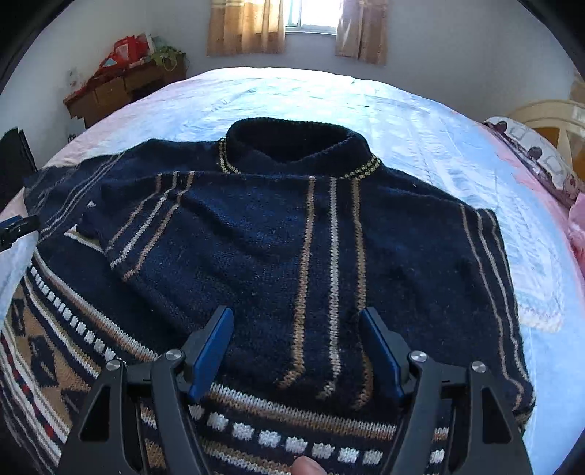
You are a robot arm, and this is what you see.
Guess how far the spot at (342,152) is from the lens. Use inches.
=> approx. 7.0 in
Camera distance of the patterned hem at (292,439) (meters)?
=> approx. 0.076 m
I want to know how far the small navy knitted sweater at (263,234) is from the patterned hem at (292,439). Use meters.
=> approx. 0.120 m
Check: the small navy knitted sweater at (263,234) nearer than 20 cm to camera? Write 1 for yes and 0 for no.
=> 1
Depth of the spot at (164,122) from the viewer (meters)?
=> approx. 0.324 m
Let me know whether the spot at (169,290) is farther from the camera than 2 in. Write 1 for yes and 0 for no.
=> 1
